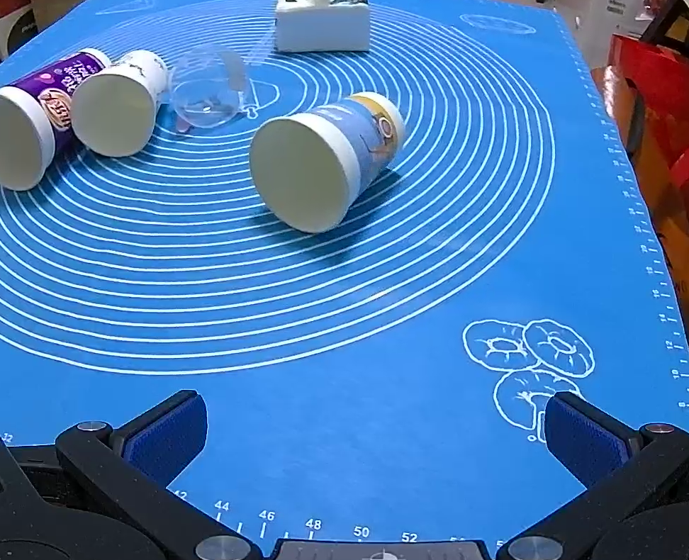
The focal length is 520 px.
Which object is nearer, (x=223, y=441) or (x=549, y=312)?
(x=223, y=441)

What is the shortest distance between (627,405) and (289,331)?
17.3 cm

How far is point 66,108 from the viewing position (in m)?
0.33

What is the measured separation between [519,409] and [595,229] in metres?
0.15

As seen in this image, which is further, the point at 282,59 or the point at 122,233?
the point at 282,59

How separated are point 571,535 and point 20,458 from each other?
9.1 cm

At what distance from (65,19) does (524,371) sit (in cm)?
70.4

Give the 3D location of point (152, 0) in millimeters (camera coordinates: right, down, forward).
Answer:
(-266, -375, 611)

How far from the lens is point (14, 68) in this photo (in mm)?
490

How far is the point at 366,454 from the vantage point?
21.8 centimetres

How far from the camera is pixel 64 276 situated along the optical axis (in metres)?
0.28

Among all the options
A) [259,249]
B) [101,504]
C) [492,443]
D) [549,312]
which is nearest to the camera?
[101,504]

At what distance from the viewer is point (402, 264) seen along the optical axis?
292mm

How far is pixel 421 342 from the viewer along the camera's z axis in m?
0.26

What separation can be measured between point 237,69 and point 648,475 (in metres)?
0.39

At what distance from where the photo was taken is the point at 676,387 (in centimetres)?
23.5

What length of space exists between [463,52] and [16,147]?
415mm

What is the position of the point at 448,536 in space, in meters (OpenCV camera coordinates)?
(0.040, 0.103, 0.192)

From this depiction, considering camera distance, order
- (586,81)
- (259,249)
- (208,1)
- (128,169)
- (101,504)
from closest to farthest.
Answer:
(101,504), (259,249), (128,169), (586,81), (208,1)

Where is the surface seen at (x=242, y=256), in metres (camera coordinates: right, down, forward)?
(-0.058, -0.013, 0.295)

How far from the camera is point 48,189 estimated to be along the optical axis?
339 millimetres

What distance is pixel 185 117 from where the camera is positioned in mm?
371
